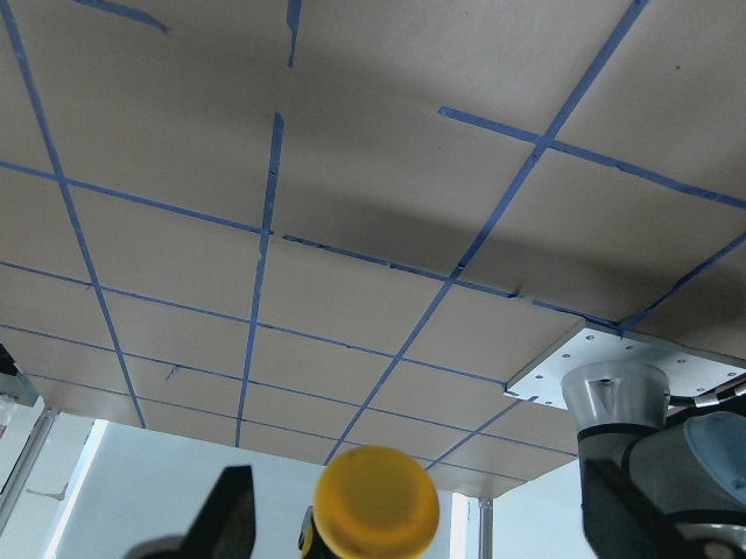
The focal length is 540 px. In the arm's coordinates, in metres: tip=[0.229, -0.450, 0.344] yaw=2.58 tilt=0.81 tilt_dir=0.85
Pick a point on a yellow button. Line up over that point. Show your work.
Yellow button: pixel (377, 511)
Spot straight below the gripper: above the picture
Offset right in the picture ≈ -0.011 m
Offset up in the picture ≈ -0.026 m
Picture right, in the arm's axes = (cos(yaw), sin(yaw)) = (cos(2.58), sin(2.58)) = (-0.846, 0.533)
Picture up, in the arm's axes = (-sin(yaw), cos(yaw)) = (-0.533, -0.846)
Move = offset right * picture right + offset up * picture up = -0.011 * (-0.846, 0.533) + (-0.026) * (-0.533, -0.846) = (0.023, 0.016) m
Target = tip + move = (0.229, -0.450) + (0.023, 0.016) = (0.252, -0.434) m
Length of the move = sqrt(0.023^2 + 0.016^2) = 0.028 m
Lined up before the move (within 0.02 m)? 0.028 >= 0.02, so no
